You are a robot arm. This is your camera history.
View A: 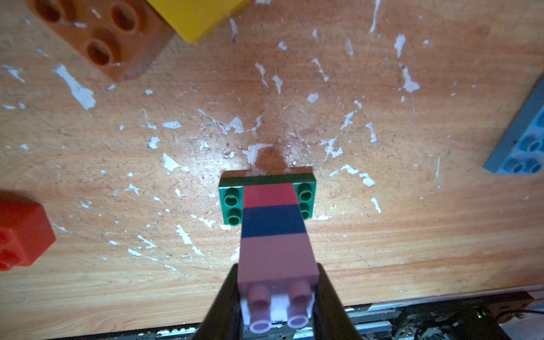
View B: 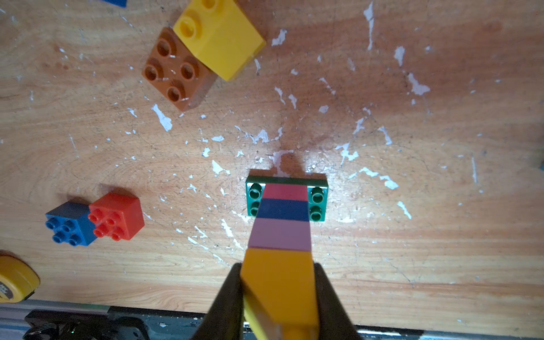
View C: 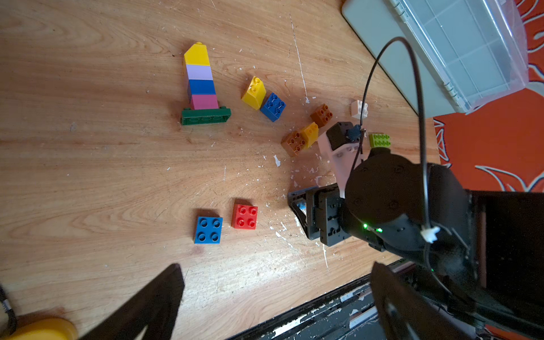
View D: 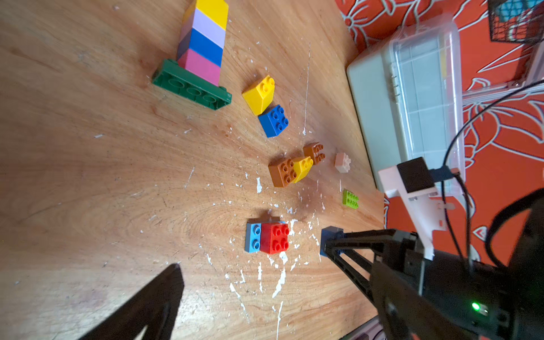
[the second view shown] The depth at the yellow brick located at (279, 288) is 3.0 in.
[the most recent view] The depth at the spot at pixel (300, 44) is 13.9 in.
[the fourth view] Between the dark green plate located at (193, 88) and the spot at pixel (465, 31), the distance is 26.9 in.
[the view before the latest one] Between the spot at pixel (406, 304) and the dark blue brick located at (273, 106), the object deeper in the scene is the dark blue brick located at (273, 106).
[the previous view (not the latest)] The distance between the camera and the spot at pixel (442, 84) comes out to 18.0 in.
